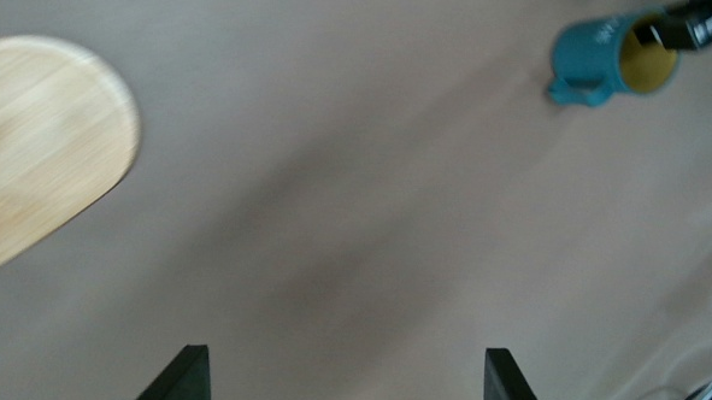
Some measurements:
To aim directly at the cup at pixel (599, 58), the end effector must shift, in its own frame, up.
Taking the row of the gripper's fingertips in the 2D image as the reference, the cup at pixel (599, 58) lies above it.
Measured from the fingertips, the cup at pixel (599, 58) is 40.8 cm away.
